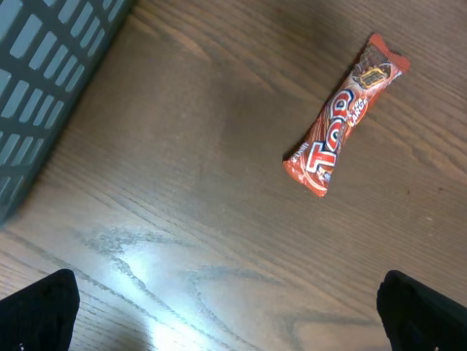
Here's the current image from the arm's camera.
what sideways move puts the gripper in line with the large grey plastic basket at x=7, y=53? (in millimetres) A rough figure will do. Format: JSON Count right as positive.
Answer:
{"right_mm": -123}
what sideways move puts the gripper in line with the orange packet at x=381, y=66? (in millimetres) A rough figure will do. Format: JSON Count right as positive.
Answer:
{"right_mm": 163}
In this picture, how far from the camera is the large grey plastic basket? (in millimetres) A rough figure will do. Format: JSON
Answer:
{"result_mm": 176}
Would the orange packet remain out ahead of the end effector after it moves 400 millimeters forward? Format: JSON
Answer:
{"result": false}
